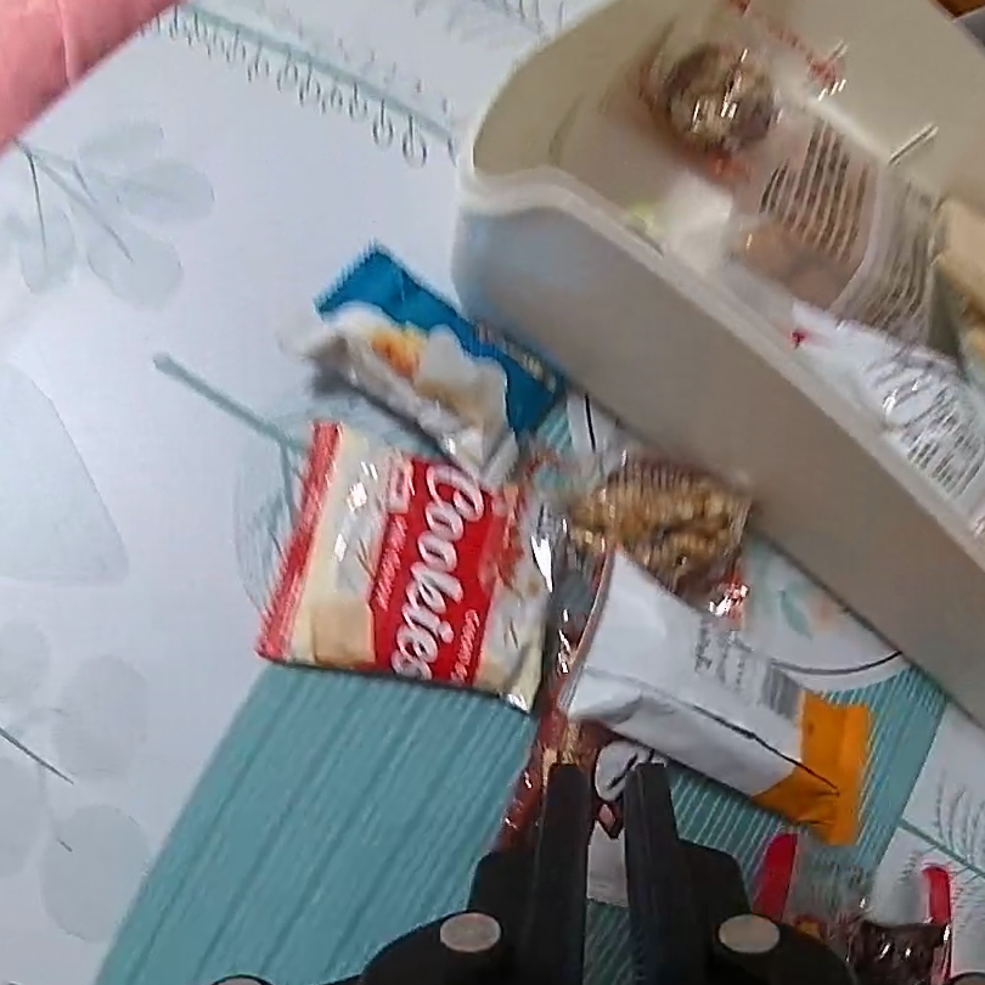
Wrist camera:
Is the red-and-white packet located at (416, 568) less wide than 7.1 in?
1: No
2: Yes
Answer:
2
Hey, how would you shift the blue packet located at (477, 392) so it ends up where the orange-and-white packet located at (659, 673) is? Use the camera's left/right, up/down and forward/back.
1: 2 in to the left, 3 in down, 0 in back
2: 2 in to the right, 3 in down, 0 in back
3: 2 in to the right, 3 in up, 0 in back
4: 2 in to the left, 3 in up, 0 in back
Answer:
2
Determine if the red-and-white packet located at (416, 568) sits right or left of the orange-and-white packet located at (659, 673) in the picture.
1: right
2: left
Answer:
2
